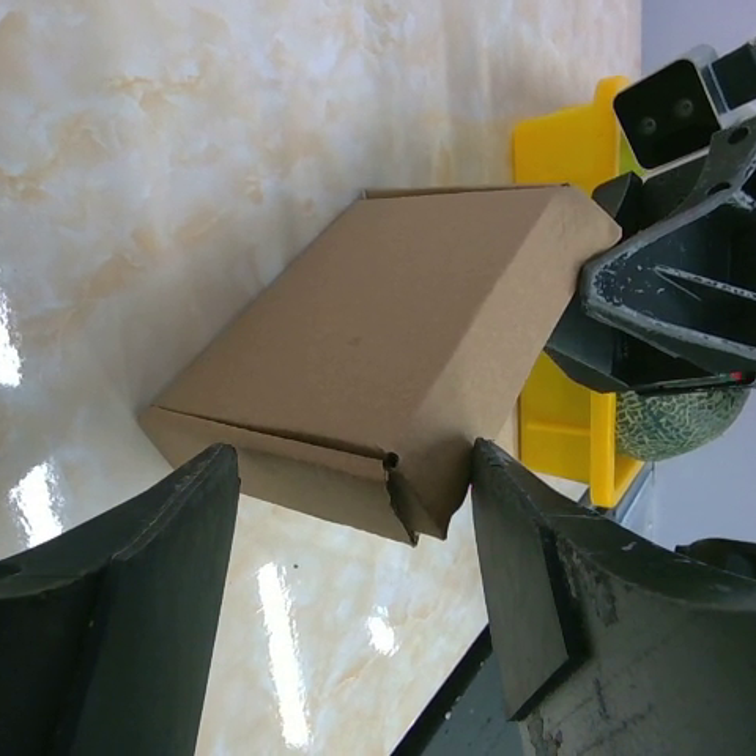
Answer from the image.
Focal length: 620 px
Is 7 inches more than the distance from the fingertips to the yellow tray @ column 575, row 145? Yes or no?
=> No
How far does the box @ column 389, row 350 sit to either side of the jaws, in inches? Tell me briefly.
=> Should be 0.4 inches to the right.
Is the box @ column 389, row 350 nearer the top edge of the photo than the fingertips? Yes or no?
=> Yes.
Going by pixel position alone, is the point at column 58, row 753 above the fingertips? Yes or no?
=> No.
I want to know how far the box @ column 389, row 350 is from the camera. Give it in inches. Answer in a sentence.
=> It's roughly 6.2 inches from the lens.
